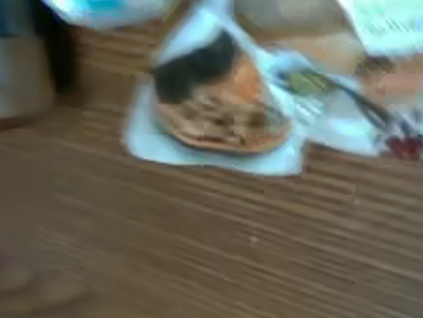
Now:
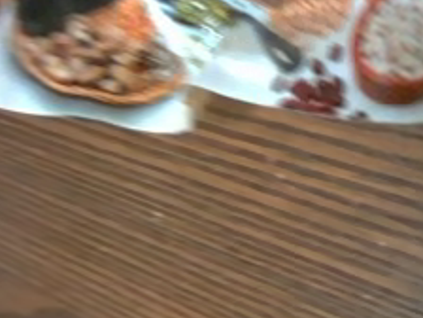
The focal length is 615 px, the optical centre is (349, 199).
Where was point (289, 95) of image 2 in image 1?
[384, 147]
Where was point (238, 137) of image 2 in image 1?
[326, 175]
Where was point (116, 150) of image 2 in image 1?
[220, 188]
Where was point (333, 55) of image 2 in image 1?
[416, 118]
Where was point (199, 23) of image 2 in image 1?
[307, 93]
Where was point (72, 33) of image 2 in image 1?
[199, 99]
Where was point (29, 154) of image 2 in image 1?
[139, 194]
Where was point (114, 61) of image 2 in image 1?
[234, 121]
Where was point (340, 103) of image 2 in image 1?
out of view
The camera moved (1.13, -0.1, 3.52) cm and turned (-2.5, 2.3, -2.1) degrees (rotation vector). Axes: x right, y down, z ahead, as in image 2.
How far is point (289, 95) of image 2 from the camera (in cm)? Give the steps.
Match in image 1: (384, 147)
Lens distortion: small
Without the rotation = (384, 147) rotated by (2.5, -2.3, 2.1) degrees = (362, 121)
Parallax in x = 362 − 289 = 73 px
Pixels from centre = 362 − 349 = 13 px
Depth = (focal length × move right − pixels from centre × move ahead) ÷ parallax = (615 × 1.13 − 13 × 3.52) ÷ 73 = (694.95 − 45.76) ÷ 73 = 649.19 ÷ 73 = 8.9 cm
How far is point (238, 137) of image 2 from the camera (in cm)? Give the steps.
Match in image 1: (326, 175)
Lens distortion: small
Without the rotation = (326, 175) rotated by (2.5, -2.3, 2.1) degrees = (303, 147)
Parallax in x = 303 − 238 = 65 px
Pixels from centre = 303 − 349 = -46 px
Depth = (focal length × move right − pixels from centre × move ahead) ÷ parallax = (615 × 1.13 − (-46) × 3.52) ÷ 65 = (694.95 − (-161.92)) ÷ 65 = 856.87 ÷ 65 = 13.2 cm
